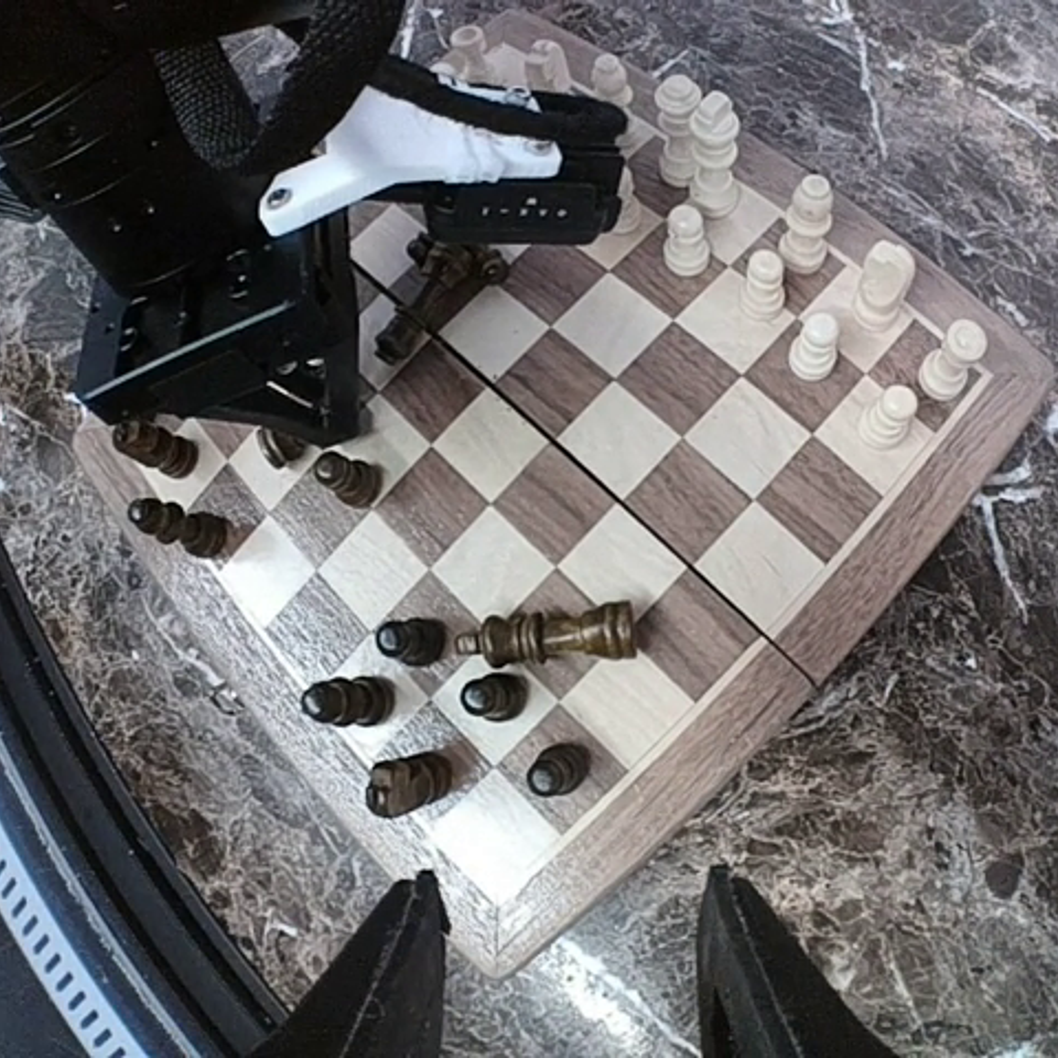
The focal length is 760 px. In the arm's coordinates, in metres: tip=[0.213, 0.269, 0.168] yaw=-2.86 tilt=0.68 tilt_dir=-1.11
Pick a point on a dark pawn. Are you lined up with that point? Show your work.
Dark pawn: pixel (560, 770)
Where the gripper would land if it went straight down: (634, 793)
Offset right in the image ≈ -0.020 m
Offset up in the image ≈ 0.009 m
Image right, in the arm's axes = (cos(yaw), sin(yaw)) = (cos(-2.86), sin(-2.86)) = (-0.961, -0.278)
Image up, in the arm's axes = (-sin(yaw), cos(yaw)) = (0.278, -0.961)
Move = offset right * image right + offset up * image up = -0.020 * (-0.961, -0.278) + 0.009 * (0.278, -0.961) = (0.022, -0.003) m
Goal = tip + move = (0.213, 0.269) + (0.022, -0.003) = (0.235, 0.266) m
Length of the move = sqrt(0.022^2 + (-0.003)^2) = 0.022 m
Lined up (within 0.02 m)? 0.022 >= 0.02, so no
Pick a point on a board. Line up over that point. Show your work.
Board: pixel (600, 439)
Where the gripper would land if it went straight down: (634, 793)
Offset right in the image ≈ -0.009 m
Offset up in the image ≈ 0.113 m
Image right, in the arm's axes = (cos(yaw), sin(yaw)) = (cos(-2.86), sin(-2.86)) = (-0.961, -0.278)
Image up, in the arm's axes = (-sin(yaw), cos(yaw)) = (0.278, -0.961)
Move = offset right * image right + offset up * image up = -0.009 * (-0.961, -0.278) + 0.113 * (0.278, -0.961) = (0.040, -0.106) m
Goal = tip + move = (0.213, 0.269) + (0.040, -0.106) = (0.253, 0.163) m
Length of the move = sqrt(0.040^2 + (-0.106)^2) = 0.113 m
Already lined up (within 0.02 m)? 0.113 >= 0.02, so no
